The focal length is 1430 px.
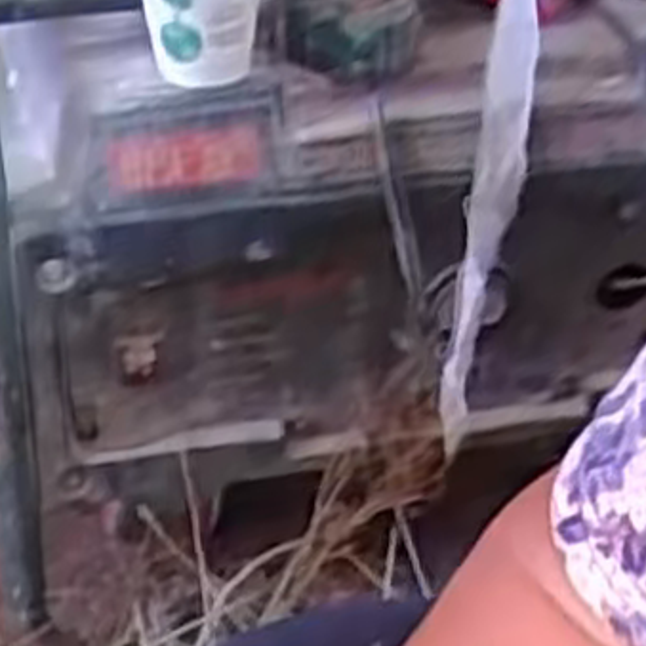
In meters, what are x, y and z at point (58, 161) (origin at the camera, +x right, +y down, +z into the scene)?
(-0.150, -0.092, 0.818)

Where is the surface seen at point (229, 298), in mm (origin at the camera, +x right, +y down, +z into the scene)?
(-57, -15, 876)

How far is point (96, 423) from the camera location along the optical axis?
0.92m

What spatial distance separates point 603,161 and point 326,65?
17.8 cm

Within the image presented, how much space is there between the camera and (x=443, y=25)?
0.88 metres

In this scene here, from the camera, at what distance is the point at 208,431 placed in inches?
37.26

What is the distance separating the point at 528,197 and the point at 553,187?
1.6 cm

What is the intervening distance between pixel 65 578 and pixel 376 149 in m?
0.52

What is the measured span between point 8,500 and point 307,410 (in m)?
0.21

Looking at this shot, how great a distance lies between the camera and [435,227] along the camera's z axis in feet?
2.91

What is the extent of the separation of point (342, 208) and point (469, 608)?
1.639 ft

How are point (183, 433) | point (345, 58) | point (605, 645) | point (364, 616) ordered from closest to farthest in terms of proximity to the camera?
point (605, 645)
point (364, 616)
point (345, 58)
point (183, 433)

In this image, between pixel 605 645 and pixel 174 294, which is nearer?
pixel 605 645

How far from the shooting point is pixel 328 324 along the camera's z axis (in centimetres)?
92.7

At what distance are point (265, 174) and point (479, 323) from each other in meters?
0.18

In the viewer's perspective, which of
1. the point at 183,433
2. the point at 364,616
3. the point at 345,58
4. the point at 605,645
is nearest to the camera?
the point at 605,645

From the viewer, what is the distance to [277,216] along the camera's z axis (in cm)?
85.7

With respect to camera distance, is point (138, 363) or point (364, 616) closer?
point (364, 616)

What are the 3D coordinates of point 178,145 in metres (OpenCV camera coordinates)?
(-0.083, -0.101, 0.830)

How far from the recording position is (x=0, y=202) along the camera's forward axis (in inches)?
32.14

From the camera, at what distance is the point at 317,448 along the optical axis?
969mm

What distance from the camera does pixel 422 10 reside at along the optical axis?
0.87 metres

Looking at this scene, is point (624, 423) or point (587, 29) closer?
point (624, 423)
